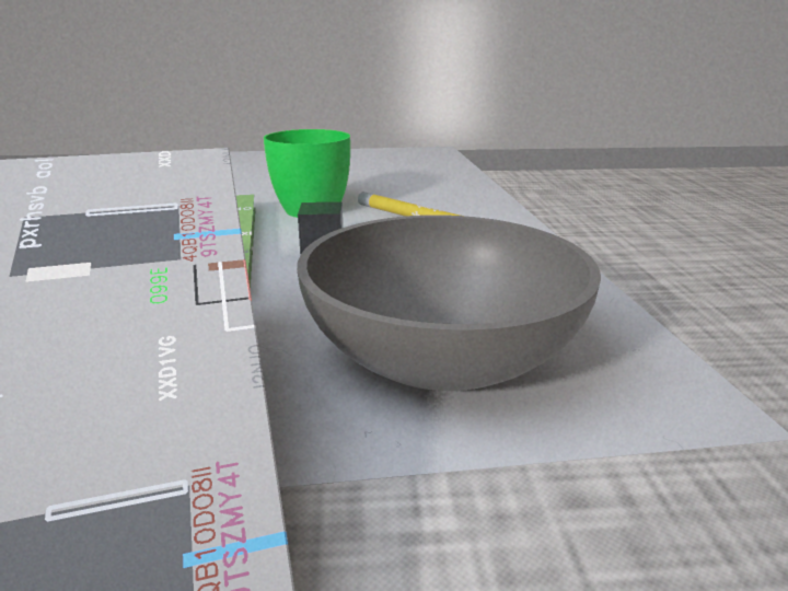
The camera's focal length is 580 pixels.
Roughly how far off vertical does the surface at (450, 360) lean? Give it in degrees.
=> 18
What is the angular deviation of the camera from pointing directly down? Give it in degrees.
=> 65
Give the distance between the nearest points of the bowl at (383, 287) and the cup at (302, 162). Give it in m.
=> 0.150
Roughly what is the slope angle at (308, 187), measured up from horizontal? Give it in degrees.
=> 78
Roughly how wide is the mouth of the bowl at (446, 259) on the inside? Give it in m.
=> 0.118
